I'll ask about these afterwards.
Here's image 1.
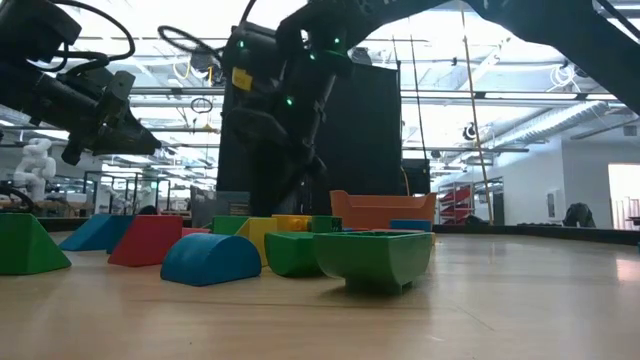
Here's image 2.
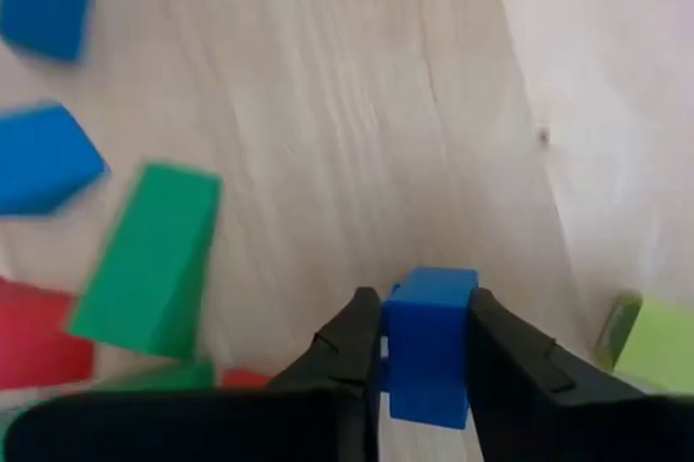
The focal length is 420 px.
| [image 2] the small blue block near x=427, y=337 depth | 92 millimeters. |
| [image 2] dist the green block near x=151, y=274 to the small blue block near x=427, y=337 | 91 millimeters. |
